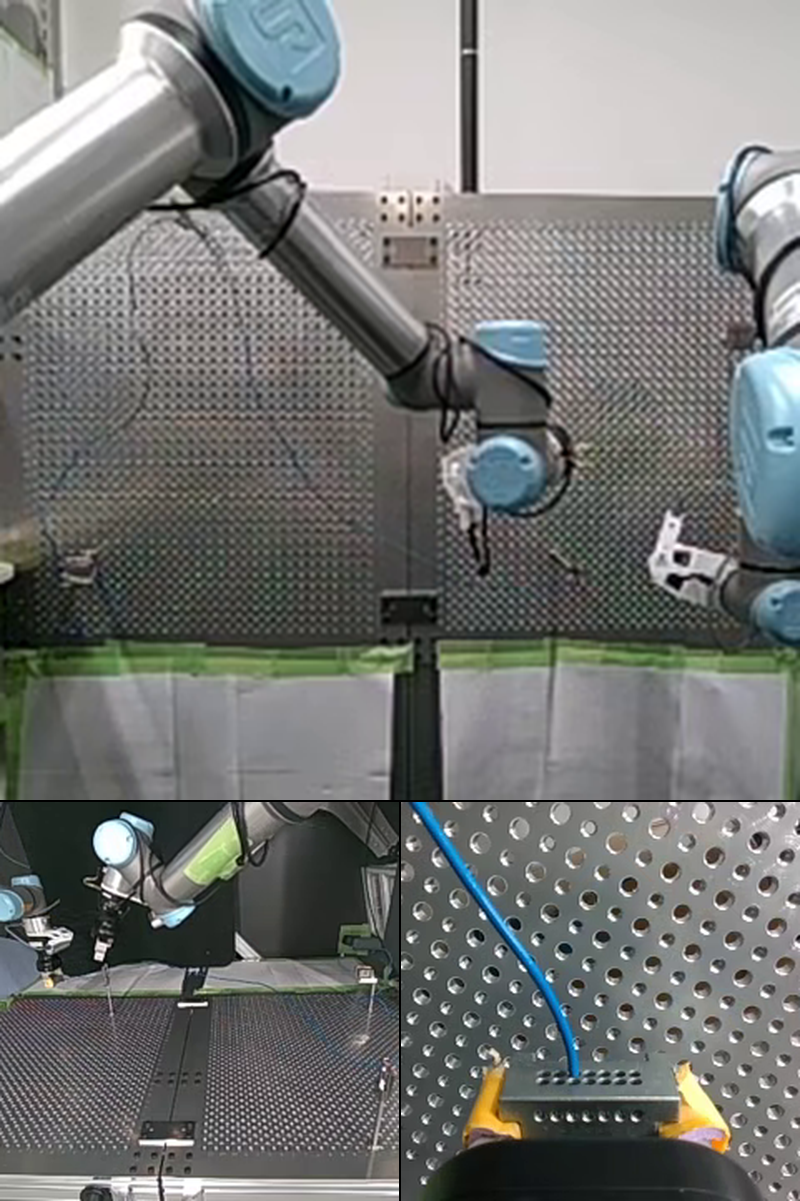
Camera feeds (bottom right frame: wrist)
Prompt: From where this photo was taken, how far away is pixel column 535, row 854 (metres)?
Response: 0.235

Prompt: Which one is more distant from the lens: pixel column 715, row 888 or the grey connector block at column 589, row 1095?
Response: pixel column 715, row 888

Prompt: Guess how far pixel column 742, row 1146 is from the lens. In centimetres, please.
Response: 28.9

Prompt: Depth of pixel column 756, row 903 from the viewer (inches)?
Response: 9.4

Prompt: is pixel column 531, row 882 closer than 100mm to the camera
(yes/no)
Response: no

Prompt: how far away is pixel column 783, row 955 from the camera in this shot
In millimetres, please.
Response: 248

